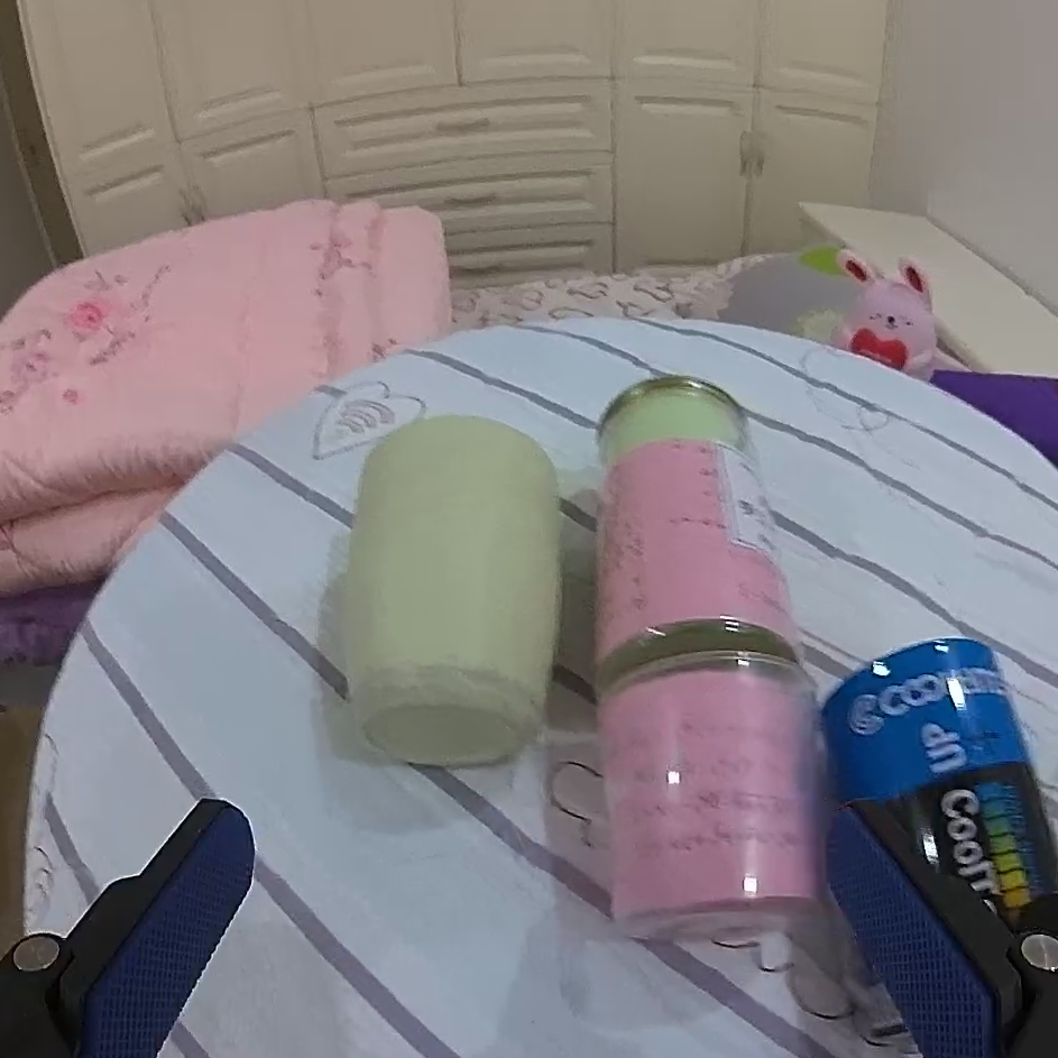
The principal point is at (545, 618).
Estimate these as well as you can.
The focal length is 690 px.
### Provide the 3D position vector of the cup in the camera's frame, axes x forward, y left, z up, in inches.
(8.1, 1.0, 0.1)

